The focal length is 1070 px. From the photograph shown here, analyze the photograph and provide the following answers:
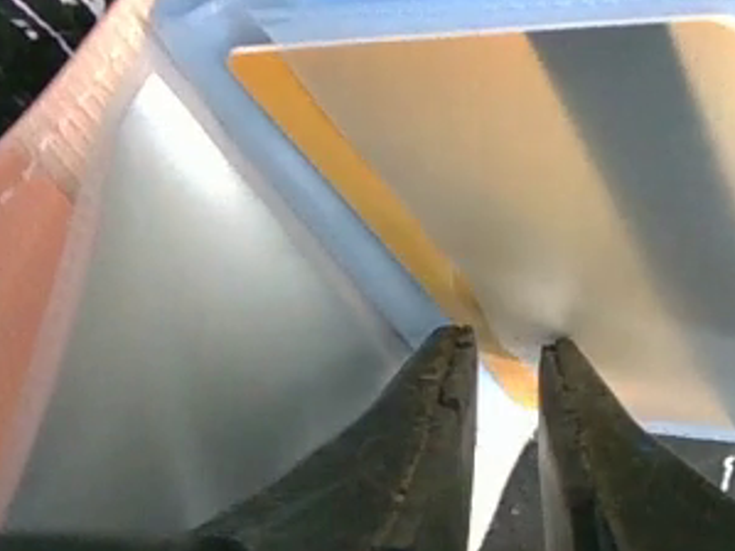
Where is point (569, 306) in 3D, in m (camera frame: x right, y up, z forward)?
(0.026, -0.004, 0.135)

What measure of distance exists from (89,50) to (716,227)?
0.217 ft

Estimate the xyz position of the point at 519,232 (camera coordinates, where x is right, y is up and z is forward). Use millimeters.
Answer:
(19, 5, 126)

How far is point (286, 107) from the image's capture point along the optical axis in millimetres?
114

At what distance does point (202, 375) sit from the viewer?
0.111 meters

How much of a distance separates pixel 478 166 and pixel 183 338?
3.7 cm

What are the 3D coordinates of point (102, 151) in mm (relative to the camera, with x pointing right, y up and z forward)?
(-24, 12, 103)

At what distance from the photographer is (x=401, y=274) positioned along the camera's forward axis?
131 mm

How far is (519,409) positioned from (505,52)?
0.219ft

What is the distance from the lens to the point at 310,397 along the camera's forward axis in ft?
0.404

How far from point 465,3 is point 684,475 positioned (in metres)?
0.053

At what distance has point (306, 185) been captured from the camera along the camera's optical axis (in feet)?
0.391

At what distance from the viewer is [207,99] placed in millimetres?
110

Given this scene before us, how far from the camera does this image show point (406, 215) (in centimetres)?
12.6

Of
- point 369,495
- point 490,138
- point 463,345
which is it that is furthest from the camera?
point 463,345

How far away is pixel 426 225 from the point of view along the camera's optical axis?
0.418 feet

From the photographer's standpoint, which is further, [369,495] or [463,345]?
[463,345]

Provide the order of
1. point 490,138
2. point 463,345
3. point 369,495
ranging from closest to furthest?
point 369,495, point 490,138, point 463,345

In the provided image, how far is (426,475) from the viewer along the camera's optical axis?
96mm

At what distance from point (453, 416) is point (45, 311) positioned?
4.3 centimetres

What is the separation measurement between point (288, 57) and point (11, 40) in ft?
0.091
